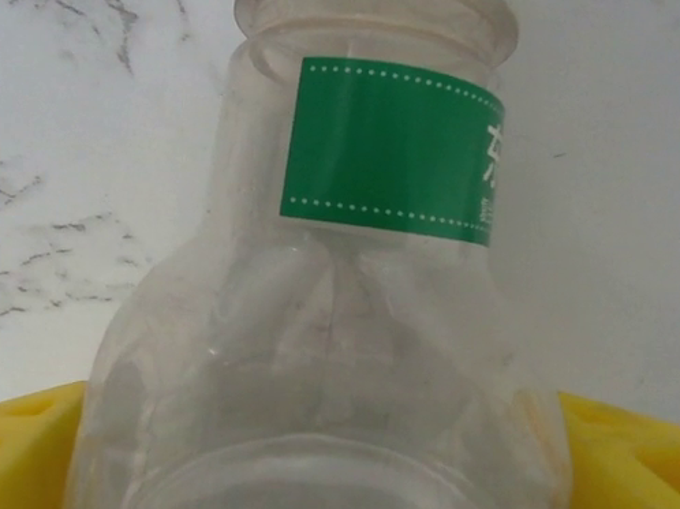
The image puts the counter seen at (7, 126) at a depth of 9.8 cm.
The image puts the surface at (58, 251) at a depth of 10.2 cm.
The image puts the surface at (403, 281) at a depth of 8.2 cm.
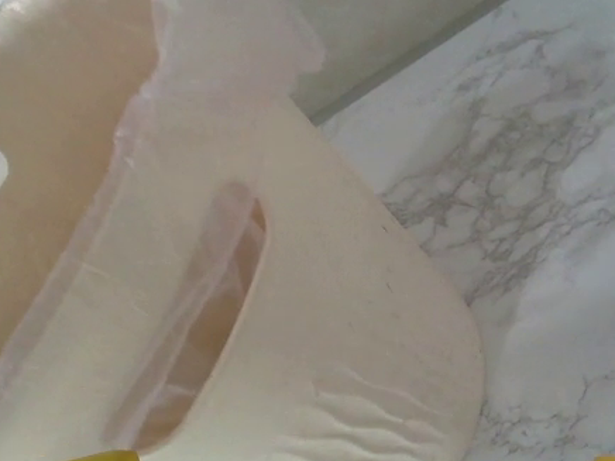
The image puts the bin wall seen at (335, 406) at a depth of 22.7 cm.
The image puts the surface at (33, 158) at a depth of 35.3 cm.
The image puts the surface at (227, 300) at a depth of 17.3 cm.
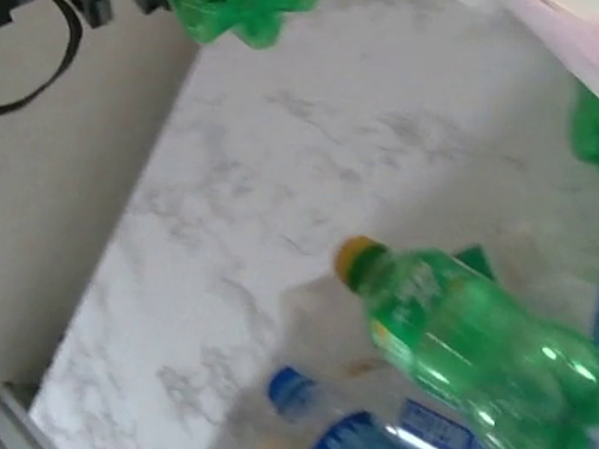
The image puts the surface at (186, 367) at a depth of 56.7 cm.
The image puts the surface at (141, 100) at a depth of 76.9 cm.
The image puts the surface at (344, 377) at a depth of 45.0 cm.
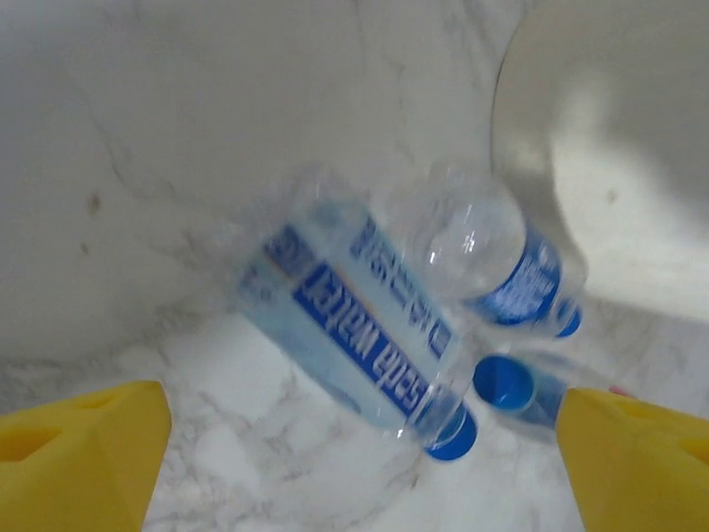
The image puts the surface at (465, 299) at a depth of 20.9 cm.
The image puts the surface at (587, 353) at a depth of 37.1 cm.
The image puts the surface at (60, 422) at a depth of 7.1 cm.
